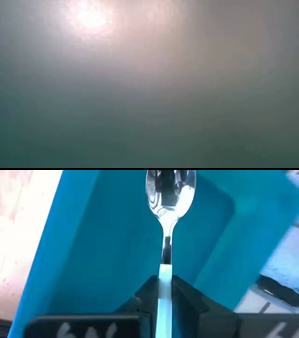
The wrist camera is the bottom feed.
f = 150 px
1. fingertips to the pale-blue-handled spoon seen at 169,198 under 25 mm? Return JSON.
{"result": false}
